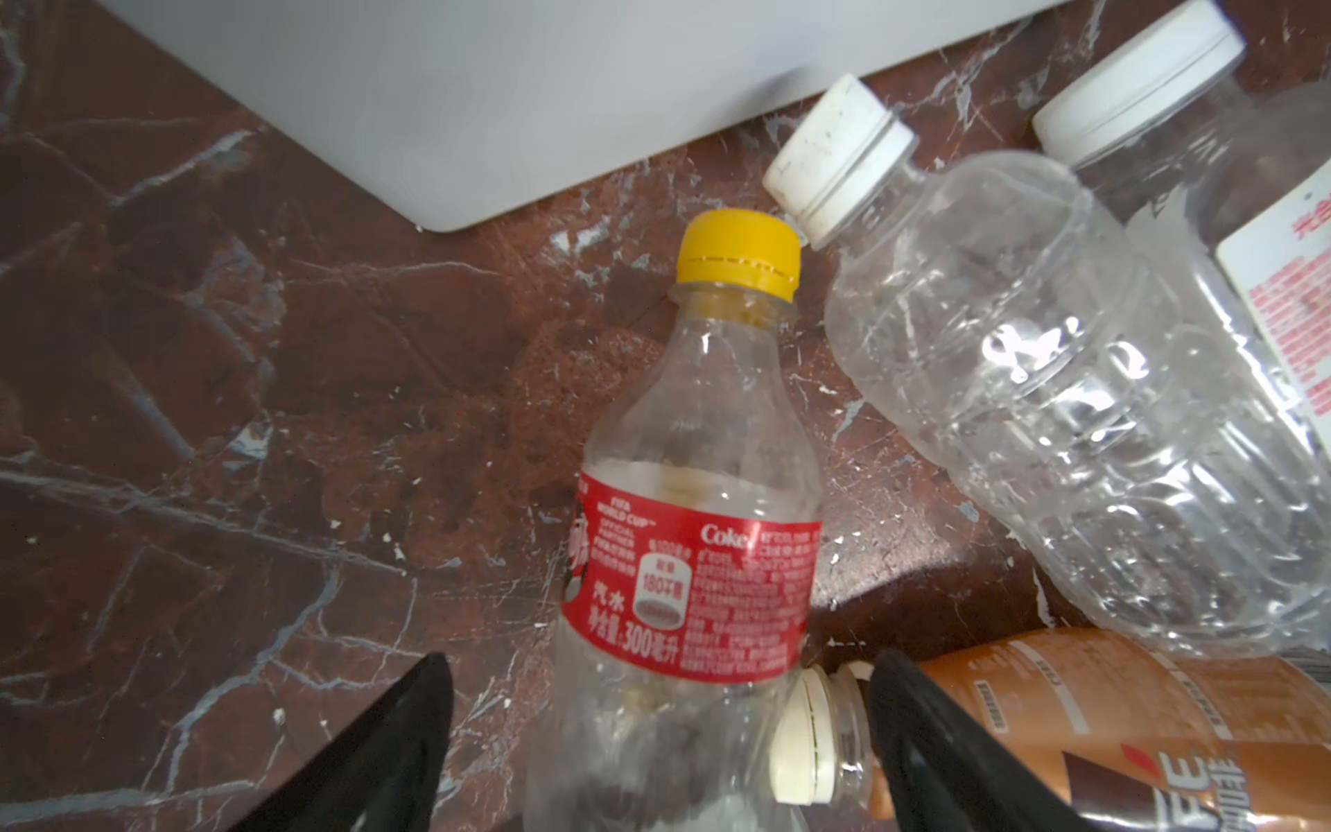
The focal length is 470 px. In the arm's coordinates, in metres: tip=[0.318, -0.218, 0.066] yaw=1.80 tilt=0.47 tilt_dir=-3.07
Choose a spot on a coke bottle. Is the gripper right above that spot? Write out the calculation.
Coke bottle: pixel (691, 577)
Spot straight below the gripper: (659, 684)
Gap right in the image ≈ 0.006 m
Gap up in the image ≈ 0.021 m
Image right, in the arm's axes = (cos(yaw), sin(yaw)) = (cos(1.80), sin(1.80)) = (-0.227, 0.974)
Image up, in the arm's axes = (-sin(yaw), cos(yaw)) = (-0.974, -0.227)
Move = gap right × image right + gap up × image up = 0.006 × (-0.227, 0.974) + 0.021 × (-0.974, -0.227) = (-0.022, 0.001) m
Goal = tip + move = (0.318, -0.218) + (-0.022, 0.001) = (0.296, -0.217) m
Distance to move = √((-0.022)² + 0.001²) = 0.022 m
Lined up (within 0.02 m)? 0.022 ≥ 0.02, so no
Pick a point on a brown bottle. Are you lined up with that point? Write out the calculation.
Brown bottle: pixel (1124, 712)
Spot straight below the gripper: (659, 684)
Gap right in the image ≈ 0.119 m
Gap up in the image ≈ -0.019 m
Image right, in the arm's axes = (cos(yaw), sin(yaw)) = (cos(1.80), sin(1.80)) = (-0.227, 0.974)
Image up, in the arm's axes = (-sin(yaw), cos(yaw)) = (-0.974, -0.227)
Move = gap right × image right + gap up × image up = 0.119 × (-0.227, 0.974) + (-0.019) × (-0.974, -0.227) = (-0.009, 0.120) m
Goal = tip + move = (0.318, -0.218) + (-0.009, 0.120) = (0.309, -0.098) m
Distance to move = √((-0.009)² + 0.120²) = 0.120 m
Lined up (within 0.02 m)? 0.120 ≥ 0.02, so no
